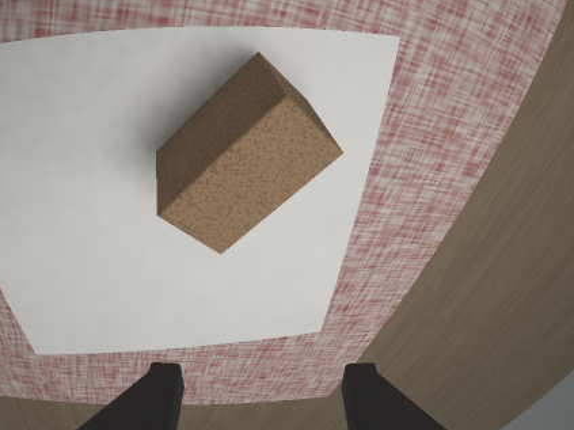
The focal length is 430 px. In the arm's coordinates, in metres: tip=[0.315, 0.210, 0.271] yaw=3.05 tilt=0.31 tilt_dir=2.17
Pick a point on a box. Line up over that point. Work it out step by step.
Box: pixel (240, 156)
Going straight down, the gripper lands at: (197, 77)
Error right in the picture ≈ 0.015 m
Error up in the picture ≈ -0.017 m
Picture right, in the arm's axes = (cos(yaw), sin(yaw)) = (cos(3.05), sin(3.05)) = (-0.996, 0.091)
Picture up, in the arm's axes = (-sin(yaw), cos(yaw)) = (-0.091, -0.996)
Move = error right × picture right + error up × picture up = 0.015 × (-0.996, 0.091) + (-0.017) × (-0.091, -0.996) = (-0.013, 0.018) m
New position = tip + move = (0.315, 0.210) + (-0.013, 0.018) = (0.302, 0.228) m
Length of the move = √((-0.013)² + 0.018²) = 0.022 m
Lined up before the move (within 0.02 m)? 0.022 ≥ 0.02, so no
